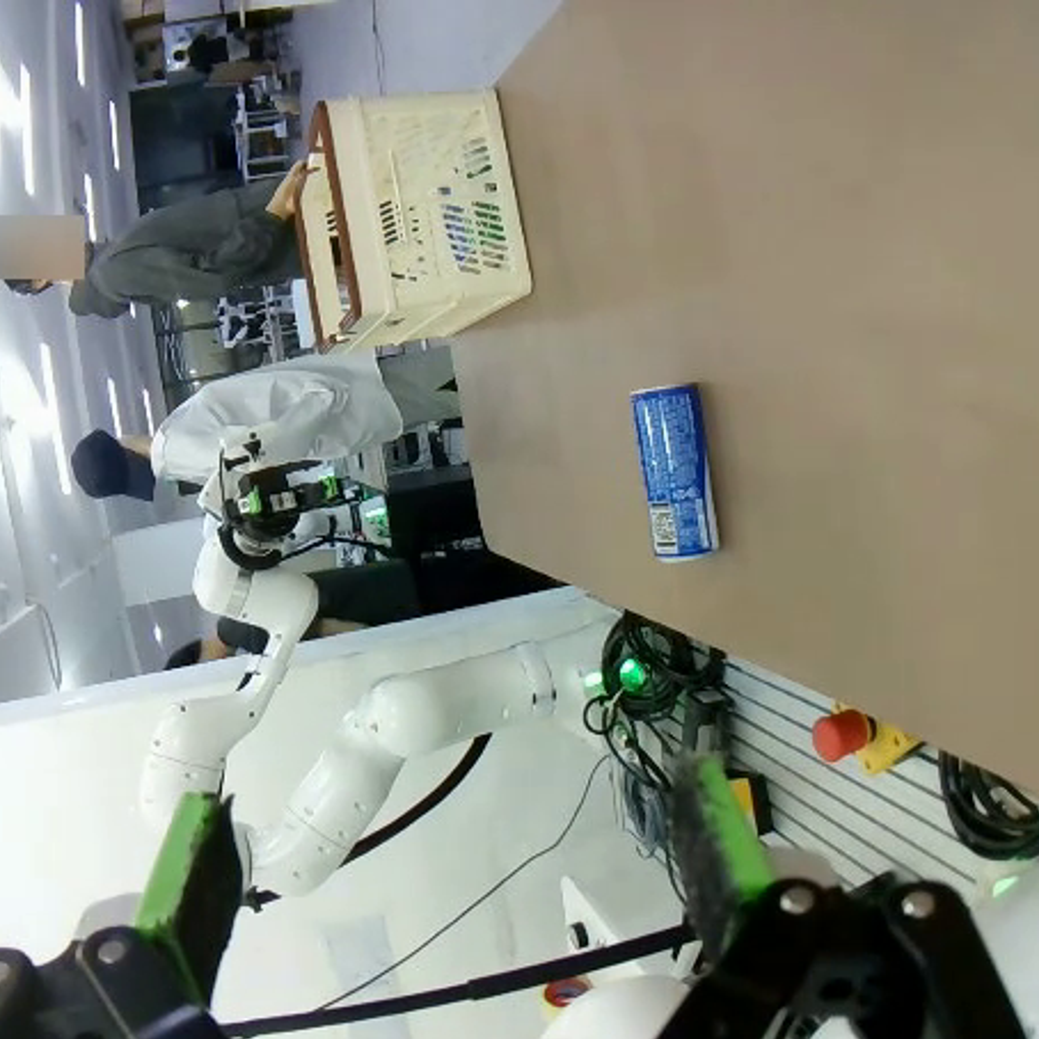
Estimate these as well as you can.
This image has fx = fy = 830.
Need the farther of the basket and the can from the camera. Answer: The basket
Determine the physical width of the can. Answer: Around 2.0 inches
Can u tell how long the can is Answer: Around 5.2 inches
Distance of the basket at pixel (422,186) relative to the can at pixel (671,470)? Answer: Around 18.1 inches
